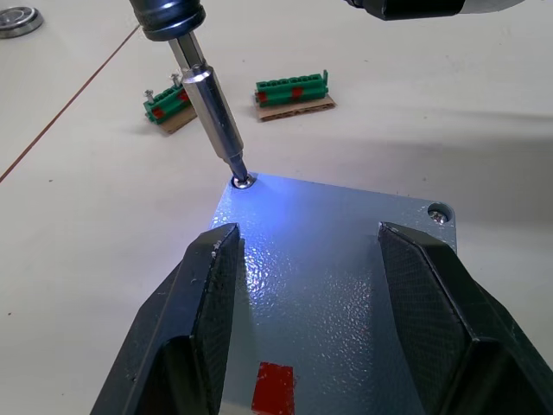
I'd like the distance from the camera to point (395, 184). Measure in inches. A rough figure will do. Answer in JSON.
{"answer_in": 7}
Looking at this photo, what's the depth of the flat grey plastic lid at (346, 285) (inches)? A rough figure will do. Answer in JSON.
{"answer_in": 4}
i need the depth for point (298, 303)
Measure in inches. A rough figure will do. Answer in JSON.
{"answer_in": 4}
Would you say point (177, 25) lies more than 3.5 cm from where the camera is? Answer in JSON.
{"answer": true}
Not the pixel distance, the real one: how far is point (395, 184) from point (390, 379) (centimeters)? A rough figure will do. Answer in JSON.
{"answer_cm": 13}
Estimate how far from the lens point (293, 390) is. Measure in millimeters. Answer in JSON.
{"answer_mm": 77}
